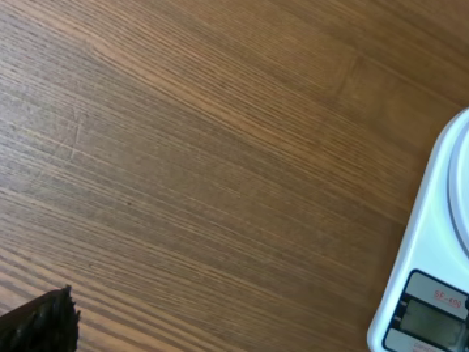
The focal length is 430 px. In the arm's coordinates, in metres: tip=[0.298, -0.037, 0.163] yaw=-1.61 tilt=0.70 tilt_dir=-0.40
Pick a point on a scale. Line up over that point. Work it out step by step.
Scale: pixel (452, 264)
Going straight down, the gripper lands at: (200, 274)
Offset right in the image ≈ 0.167 m
Offset up in the image ≈ 0.006 m
Image right, in the arm's axes = (cos(yaw), sin(yaw)) = (cos(-1.61), sin(-1.61)) = (-0.039, -0.999)
Image up, in the arm's axes = (-sin(yaw), cos(yaw)) = (0.999, -0.039)
Move = offset right × image right + offset up × image up = 0.167 × (-0.039, -0.999) + 0.006 × (0.999, -0.039) = (-0.001, -0.167) m
New position = tip + move = (0.298, -0.037) + (-0.001, -0.167) = (0.297, -0.204) m
Length of the move = √((-0.001)² + (-0.167)²) = 0.167 m
Lined up to begin with (within 0.02 m)? 0.167 ≥ 0.02, so no
